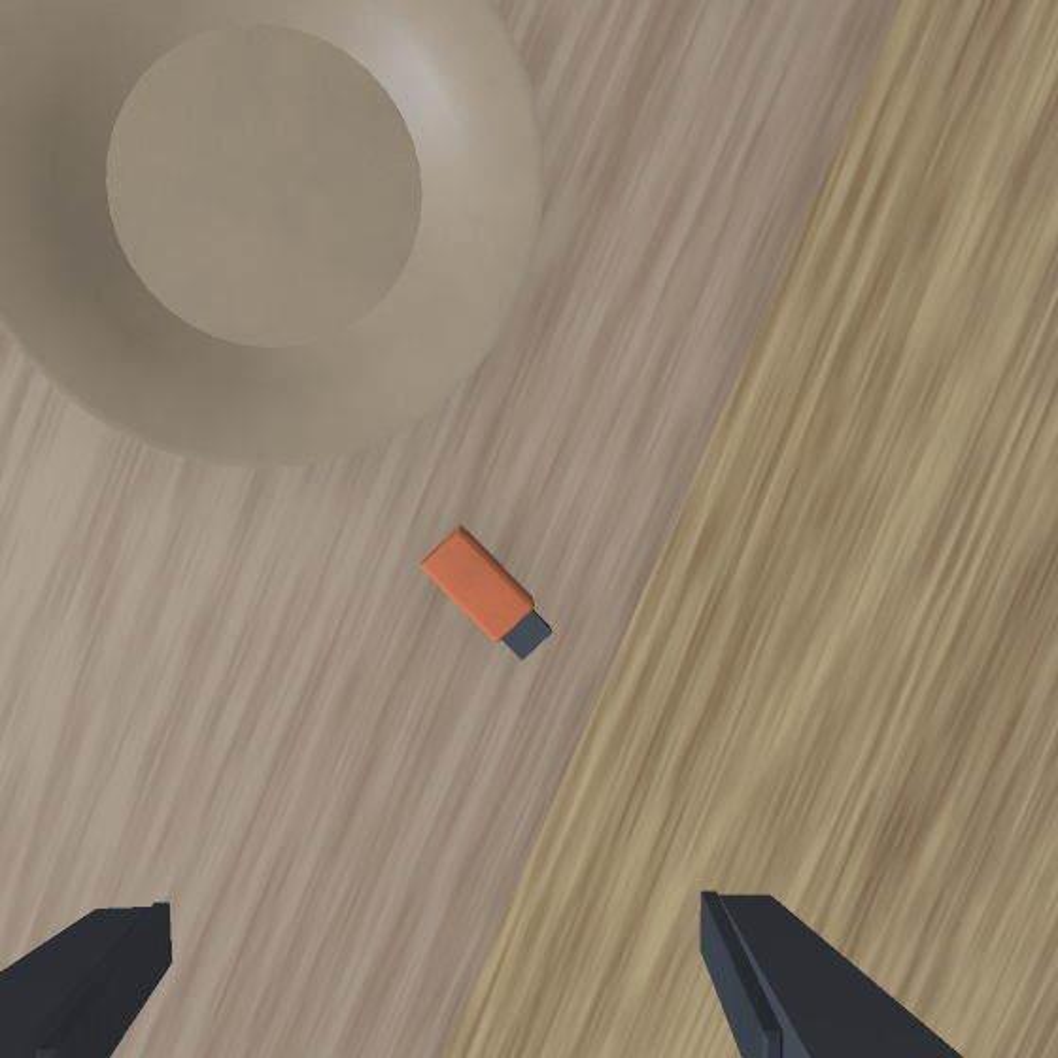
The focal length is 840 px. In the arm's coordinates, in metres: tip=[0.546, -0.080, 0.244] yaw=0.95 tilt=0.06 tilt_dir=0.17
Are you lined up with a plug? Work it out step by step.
Plug: pixel (486, 592)
Spot straight below the gripper: (459, 620)
Error right in the picture ≈ 0.009 m
Error up in the picture ≈ 0.013 m
Picture right, in the arm's axes = (cos(yaw), sin(yaw)) = (cos(0.95), sin(0.95)) = (0.582, 0.813)
Picture up, in the arm's axes = (-sin(yaw), cos(yaw)) = (-0.813, 0.582)
Move = error right × picture right + error up × picture up = 0.009 × (0.582, 0.813) + 0.013 × (-0.813, 0.582) = (-0.005, 0.015) m
Target = tip + move = (0.546, -0.080) + (-0.005, 0.015) = (0.541, -0.065) m
Length of the move = √((-0.005)² + 0.015²) = 0.016 m
Lined up (within 0.02 m)? 0.016 < 0.02, so yes
